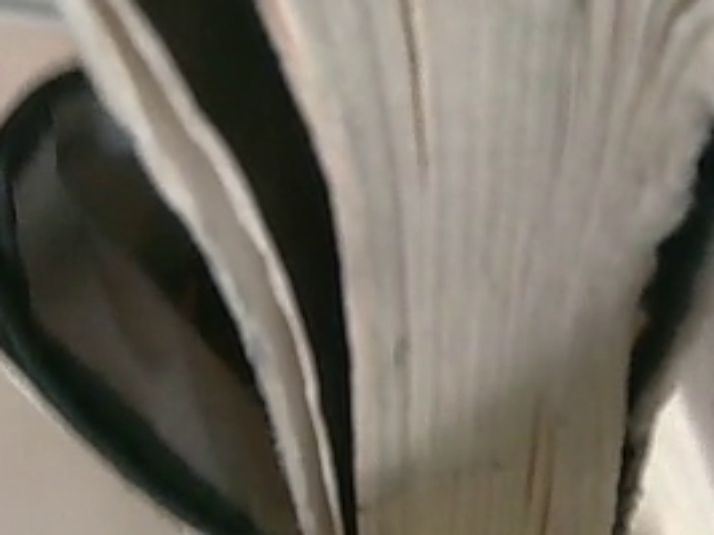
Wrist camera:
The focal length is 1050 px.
Input: Would pixel <311, 469> be more than 3.4 cm from the camera in this shot?
Output: yep
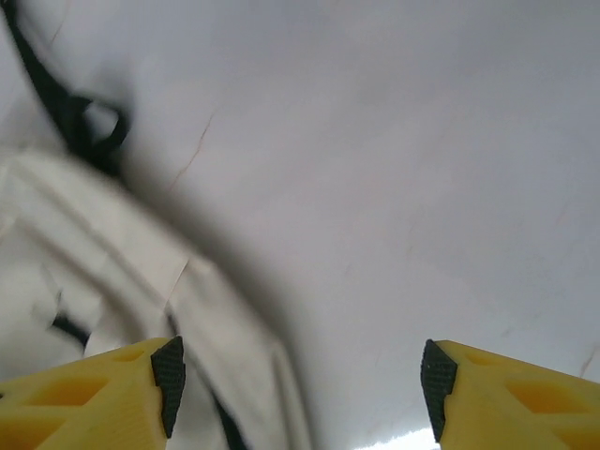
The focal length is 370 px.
Input: Would pixel <542, 114> be more than 26 cm from the camera in this shot?
Output: nope
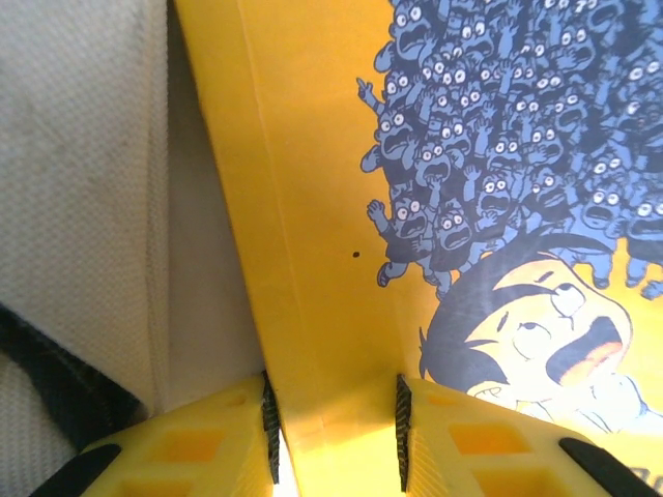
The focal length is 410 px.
Input: Would pixel <176, 468> be more than 3 cm from the camera in this shot?
Output: yep
